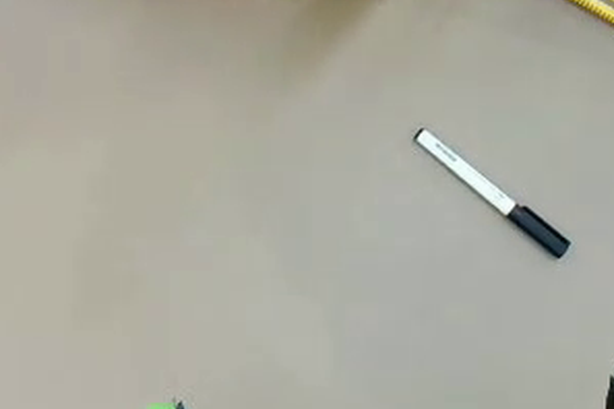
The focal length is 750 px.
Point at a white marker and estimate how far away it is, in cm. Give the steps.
Pixel: (424, 139)
Endpoints: (419, 132), (564, 251)
Apparent size = sqrt((564 - 419)^2 + (251 - 132)^2) = 188 px
True size ≈ 13.5 cm
Distance = focal length * true size / apparent size = 750 * 13.5 / 188 = 53.9 cm
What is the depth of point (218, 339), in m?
0.499
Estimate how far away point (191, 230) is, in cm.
51.8
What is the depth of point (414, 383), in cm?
49.8
